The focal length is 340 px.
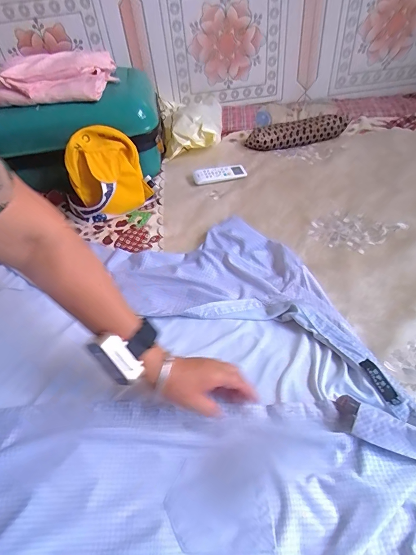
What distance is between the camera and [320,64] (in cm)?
104.7

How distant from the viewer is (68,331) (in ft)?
1.84

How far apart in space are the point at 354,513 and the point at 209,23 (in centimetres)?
110.5

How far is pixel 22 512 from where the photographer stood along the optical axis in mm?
388

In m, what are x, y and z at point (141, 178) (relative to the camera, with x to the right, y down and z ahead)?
(-0.149, -0.220, 0.767)

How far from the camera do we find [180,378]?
0.40 meters

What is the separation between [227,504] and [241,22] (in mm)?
1088

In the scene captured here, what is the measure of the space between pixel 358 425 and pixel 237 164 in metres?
0.68

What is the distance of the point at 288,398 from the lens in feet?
1.51

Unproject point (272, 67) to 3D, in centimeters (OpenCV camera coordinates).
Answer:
(19.4, -62.6, 102.6)

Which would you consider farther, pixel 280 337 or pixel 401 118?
pixel 401 118

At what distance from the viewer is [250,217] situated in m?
0.76

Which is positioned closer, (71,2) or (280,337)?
(280,337)

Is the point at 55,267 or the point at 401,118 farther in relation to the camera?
the point at 401,118

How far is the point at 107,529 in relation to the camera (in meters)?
0.37

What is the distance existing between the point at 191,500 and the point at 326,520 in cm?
14.6

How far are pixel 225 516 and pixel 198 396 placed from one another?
0.12m

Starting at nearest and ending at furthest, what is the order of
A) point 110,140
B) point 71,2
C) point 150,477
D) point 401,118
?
point 150,477, point 110,140, point 71,2, point 401,118

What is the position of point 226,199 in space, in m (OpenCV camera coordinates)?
(0.042, -0.182, 0.801)

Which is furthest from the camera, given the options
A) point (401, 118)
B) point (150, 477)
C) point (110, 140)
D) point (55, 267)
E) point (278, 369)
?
point (401, 118)

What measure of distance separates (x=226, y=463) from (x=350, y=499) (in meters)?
0.14

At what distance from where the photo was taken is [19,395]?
485mm

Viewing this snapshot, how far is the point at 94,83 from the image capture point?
2.363 ft
